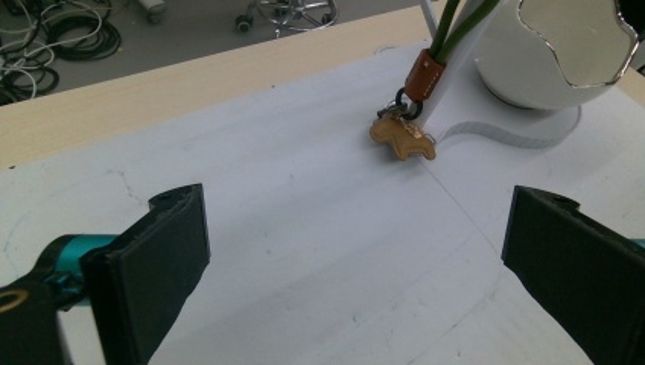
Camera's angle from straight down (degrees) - 33°
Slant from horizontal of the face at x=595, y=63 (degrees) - 50°
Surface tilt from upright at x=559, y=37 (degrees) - 34°
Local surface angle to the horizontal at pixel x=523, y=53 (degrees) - 85°
